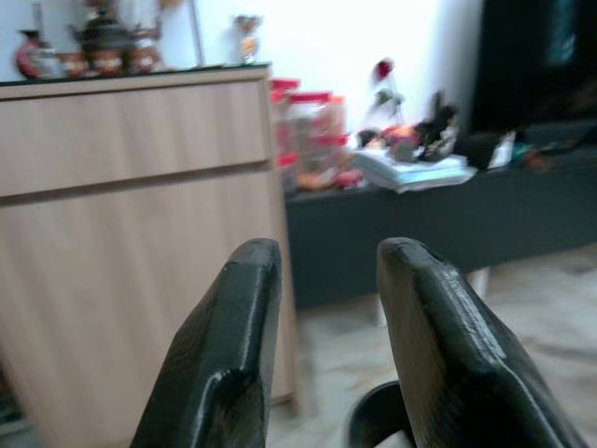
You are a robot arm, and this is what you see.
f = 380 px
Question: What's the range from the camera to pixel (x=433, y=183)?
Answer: 1.00 m.

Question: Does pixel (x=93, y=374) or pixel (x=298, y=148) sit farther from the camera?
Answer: Pixel (x=298, y=148).

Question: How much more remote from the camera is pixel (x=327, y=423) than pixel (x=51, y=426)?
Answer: 0.15 m.

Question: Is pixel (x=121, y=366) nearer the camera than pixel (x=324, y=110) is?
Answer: Yep.

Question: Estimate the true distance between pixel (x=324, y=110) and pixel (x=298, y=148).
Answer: 0.12 m.

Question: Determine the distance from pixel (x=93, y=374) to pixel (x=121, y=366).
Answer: 0.06 m.

